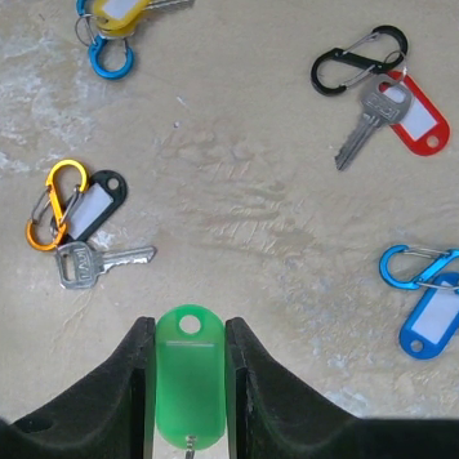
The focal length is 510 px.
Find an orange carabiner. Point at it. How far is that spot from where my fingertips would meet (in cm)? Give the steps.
Where the fingertips would meet: pixel (191, 328), depth ≈ 15.0 cm
Orange carabiner: pixel (59, 213), depth ≈ 26.5 cm
Forward = object depth - fingertip depth = 26.5 - 15.0 = 11.5 cm
Right of the fingertips ≈ -7.0 cm
Down from the fingertips ≈ -4.8 cm
Total distance = √(forward² + right² + down²) = √(11.5² + (-7.0)² + (-4.8)²) = 14.3 cm
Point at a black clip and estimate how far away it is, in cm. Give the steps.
Position in the image: (337, 54)
Edges: (312, 84), (405, 37)
Apparent span = √((405 - 312)² + (84 - 37)²) = 104 px
True span ≈ 5.2 cm
Distance from the camera = focal length × true span / apparent span = 510 × 5.2 / 104 = 25.5 cm
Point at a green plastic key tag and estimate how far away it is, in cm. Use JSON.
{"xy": [191, 406], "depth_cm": 15.4}
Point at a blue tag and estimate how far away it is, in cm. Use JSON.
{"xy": [440, 312], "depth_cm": 25.5}
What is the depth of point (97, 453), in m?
0.061
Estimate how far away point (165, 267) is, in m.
0.269
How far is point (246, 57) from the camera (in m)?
0.265
